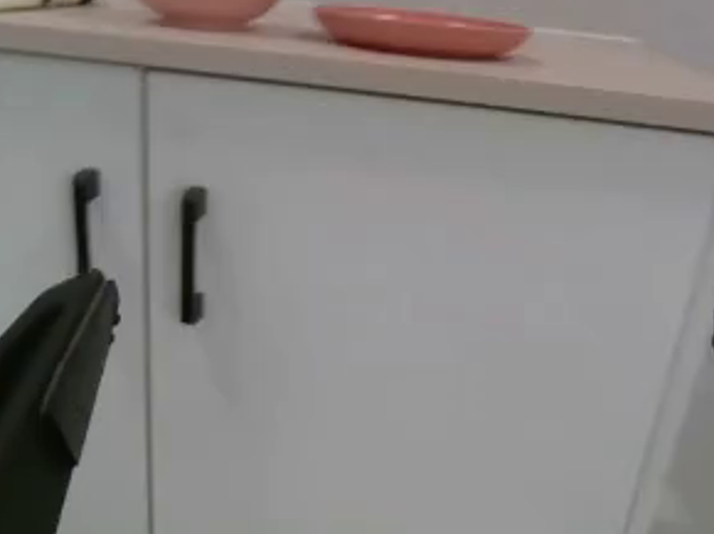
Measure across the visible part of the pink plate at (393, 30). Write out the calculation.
Real span ≈ 14.6 cm
Edges: (322, 23), (520, 43)
Span in the image = sqrt((520 - 322)^2 + (43 - 23)^2) = 199 px
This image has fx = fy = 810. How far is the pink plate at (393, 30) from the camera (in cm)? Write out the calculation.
Distance from the camera = focal length * real span / span in the image = 810 * 14.6 / 199 = 59.4 cm
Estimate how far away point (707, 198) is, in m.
0.518
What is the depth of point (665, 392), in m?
0.574
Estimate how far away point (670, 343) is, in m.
0.561
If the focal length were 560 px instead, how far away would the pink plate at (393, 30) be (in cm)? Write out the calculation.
Distance from the camera = focal length * real span / span in the image = 560 * 14.6 / 199 = 41.1 cm
